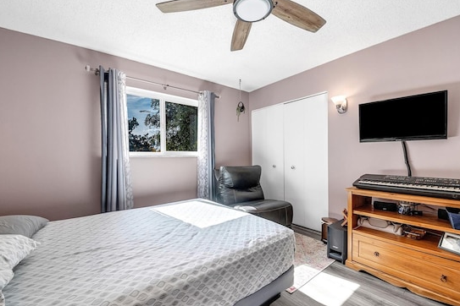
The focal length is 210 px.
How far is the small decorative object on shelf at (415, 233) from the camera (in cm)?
202.5
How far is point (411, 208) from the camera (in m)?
2.084
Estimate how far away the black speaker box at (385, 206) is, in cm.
223.2
